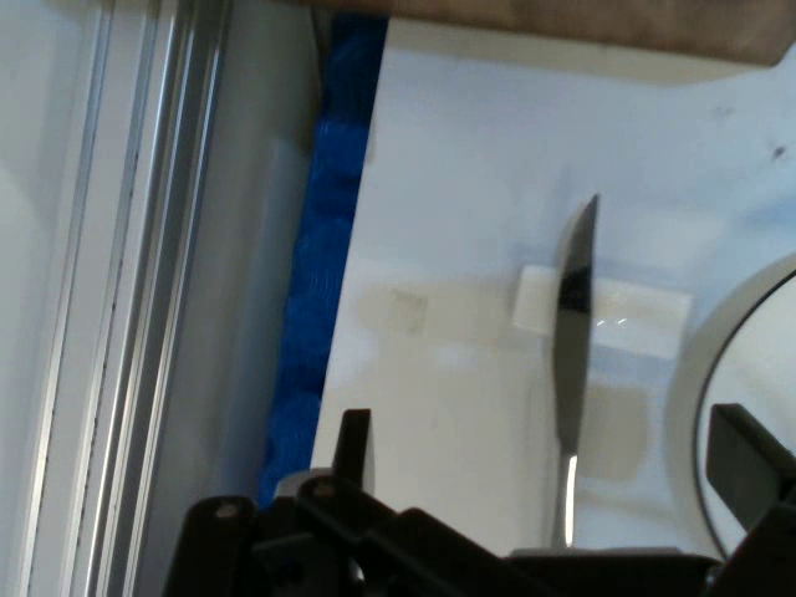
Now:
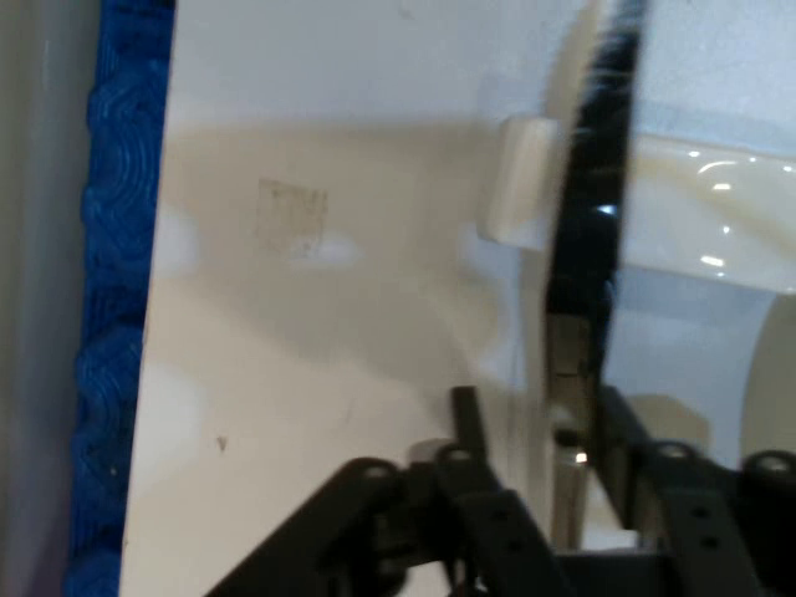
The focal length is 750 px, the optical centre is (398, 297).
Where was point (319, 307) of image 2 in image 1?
[420, 362]
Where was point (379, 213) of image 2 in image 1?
[455, 311]
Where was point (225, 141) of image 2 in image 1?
[376, 271]
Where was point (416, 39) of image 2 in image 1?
[476, 222]
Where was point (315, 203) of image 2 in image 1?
[421, 305]
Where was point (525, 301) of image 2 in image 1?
[534, 363]
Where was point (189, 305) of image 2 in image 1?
[351, 358]
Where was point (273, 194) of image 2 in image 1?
[399, 299]
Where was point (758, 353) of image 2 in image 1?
[668, 400]
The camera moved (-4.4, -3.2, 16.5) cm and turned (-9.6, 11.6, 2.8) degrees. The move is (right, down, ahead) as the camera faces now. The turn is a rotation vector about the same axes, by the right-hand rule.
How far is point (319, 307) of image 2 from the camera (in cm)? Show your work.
Match in image 1: (420, 362)
Lens distortion: small
Corrected for the turn = (420, 362) rotated by (9.6, -11.6, -2.8) degrees = (267, 238)
Parallax in y = 238 - 307 = -69 px
Pixels from centre = 238 - 297 = -59 px
Depth = (focal length * move down - pixels from centre * move ahead) / parallax = (750 * (-3.2) - (-59) * 16.5) / (-69) = (-2400 - (-973.5)) / (-69) = -1426.5 / (-69) = 20.7 cm
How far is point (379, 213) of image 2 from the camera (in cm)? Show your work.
Match in image 1: (455, 311)
Lens distortion: small
Corrected for the turn = (455, 311) rotated by (9.6, -11.6, -2.8) degrees = (300, 185)
Parallax in x = 300 - 379 = -79 px
Pixels from centre = 300 - 398 = -98 px
Depth = (focal length * move right - pixels from centre * move ahead) / parallax = (750 * (-4.4) - (-98) * 16.5) / (-79) = (-3300 - (-1617)) / (-79) = -1683 / (-79) = 21.3 cm
